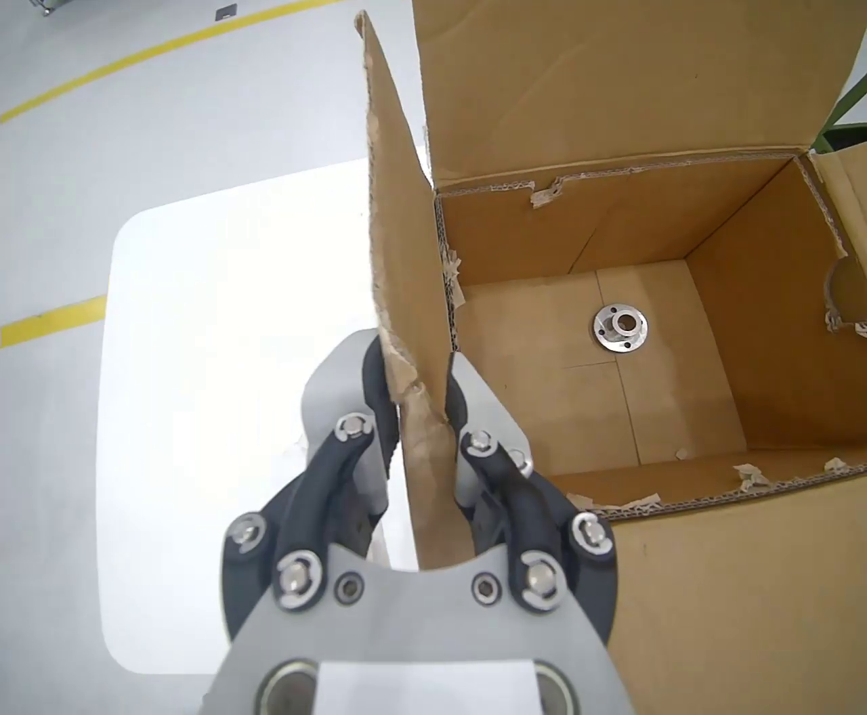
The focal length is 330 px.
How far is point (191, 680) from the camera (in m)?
0.546
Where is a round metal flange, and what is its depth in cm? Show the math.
Pixel: (618, 327)
Endpoints: (592, 329), (648, 329)
Span in pixels = 648 - 592 = 56 px
Real span ≈ 5.8 cm
Depth = focal length * real span / span in pixels = 330 * 5.8 / 56 = 34.2 cm
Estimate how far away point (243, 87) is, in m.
1.336
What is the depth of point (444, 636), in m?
0.055
